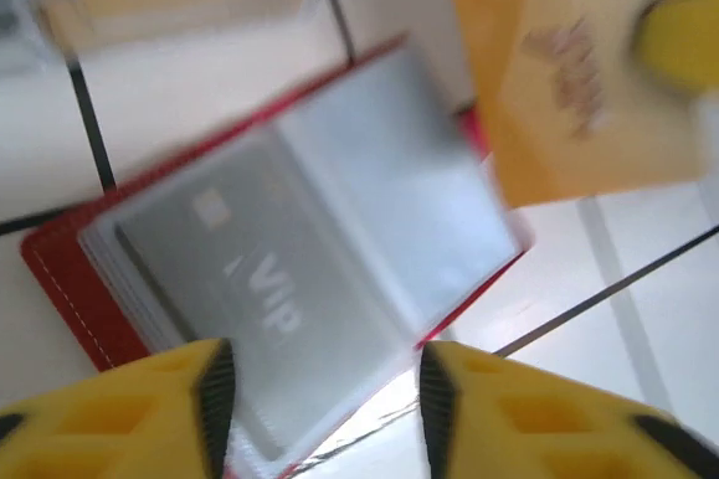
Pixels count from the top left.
Tool tip moves 3 in along its heading. Still short of the grey card near [247, 268] afterwards? Return a boolean. false
Is the orange card near [547, 70] less than 6 in from where the fingers end? Return a boolean. true
State the lateral offset of the card holder near [73, 268] with respect to the gripper tips. 2.8 in to the left
What is the lateral distance, with direction, from the gripper tips to the grey card near [247, 268]? 0.9 in to the left
Along the gripper's forward direction, how far do the fingertips have left to the card holder near [73, 268]? approx. 1.7 in
